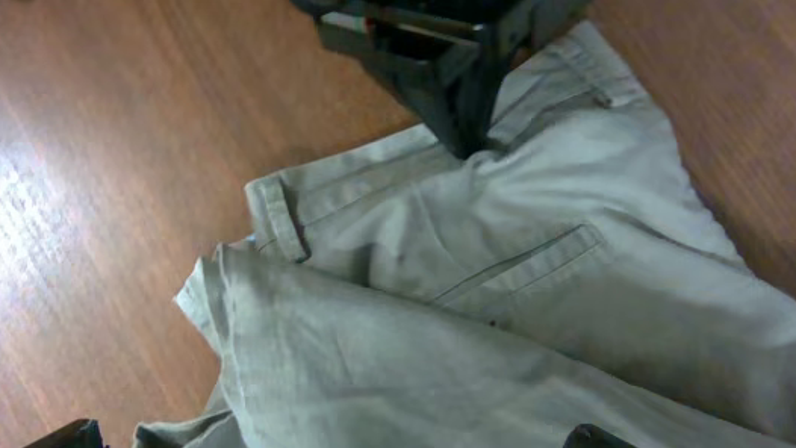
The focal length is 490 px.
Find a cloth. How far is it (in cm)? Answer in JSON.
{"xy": [491, 300], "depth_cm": 25.2}
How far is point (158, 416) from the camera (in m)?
0.271
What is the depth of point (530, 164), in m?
0.249
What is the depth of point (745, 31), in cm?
25.7
